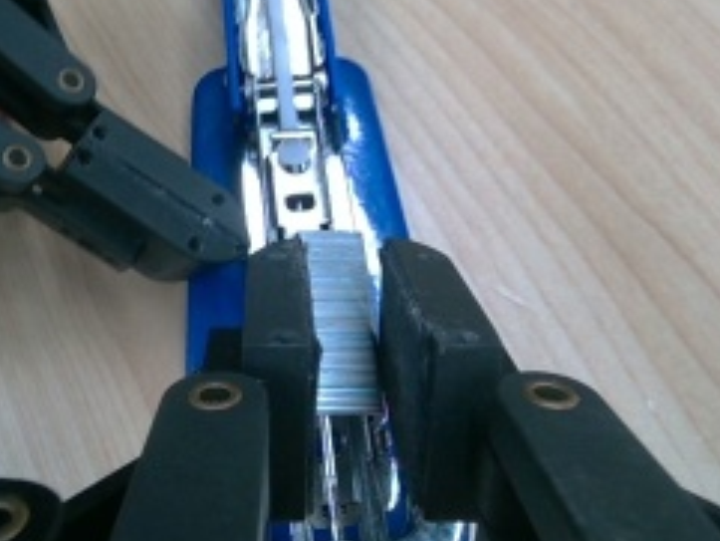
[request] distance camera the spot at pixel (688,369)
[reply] It's roughly 0.164 m from the lens.
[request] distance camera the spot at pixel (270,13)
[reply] It's roughly 0.154 m from the lens.
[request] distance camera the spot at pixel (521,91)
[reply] It's roughly 0.191 m from the lens.
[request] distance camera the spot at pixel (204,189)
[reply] It's roughly 0.130 m from the lens.
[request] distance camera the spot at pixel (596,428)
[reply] It's roughly 0.066 m from the lens.
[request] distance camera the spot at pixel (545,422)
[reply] It's roughly 0.067 m from the lens.
